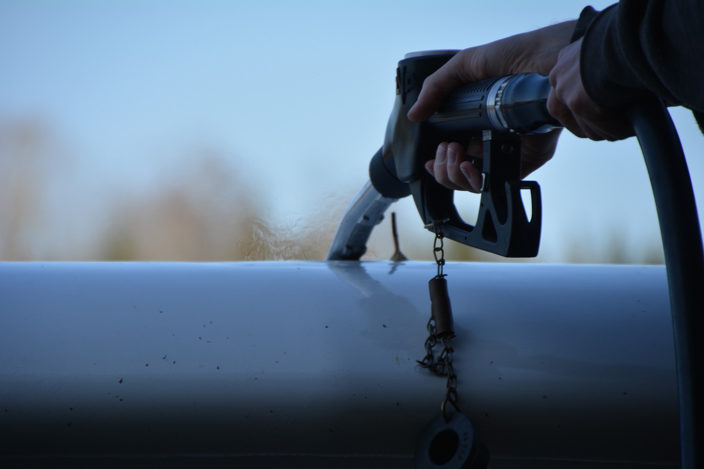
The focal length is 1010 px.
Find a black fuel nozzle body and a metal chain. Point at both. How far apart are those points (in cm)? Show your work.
Black fuel nozzle body: pixel (461, 124), depth ≈ 93.3 cm
Metal chain: pixel (433, 338), depth ≈ 88.3 cm
Offset in the image plane ≈ 19.5 cm
Depth offset = 93.3 - 88.3 = 5.0 cm
Straight-line distance = sqrt(offset in the image plane^2 + depth offset^2) = sqrt(19.5^2 + 5.0^2) = 20.1 cm
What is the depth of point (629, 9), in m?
0.701
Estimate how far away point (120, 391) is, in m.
0.877
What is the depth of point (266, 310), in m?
0.938
